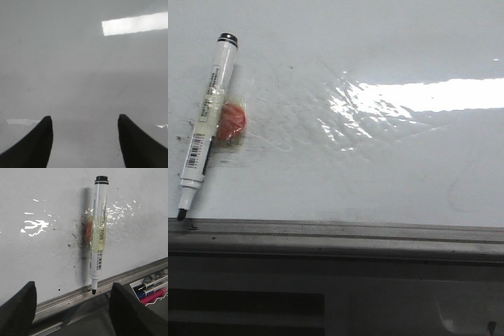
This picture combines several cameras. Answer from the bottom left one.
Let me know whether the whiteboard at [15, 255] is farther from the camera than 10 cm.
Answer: Yes
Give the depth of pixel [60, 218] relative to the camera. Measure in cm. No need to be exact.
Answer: 20 cm
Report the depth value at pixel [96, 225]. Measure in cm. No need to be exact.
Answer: 20 cm
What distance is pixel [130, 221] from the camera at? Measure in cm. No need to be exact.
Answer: 27 cm
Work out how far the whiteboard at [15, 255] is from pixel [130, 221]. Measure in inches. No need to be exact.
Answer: 7 in
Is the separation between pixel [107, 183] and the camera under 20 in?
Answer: Yes
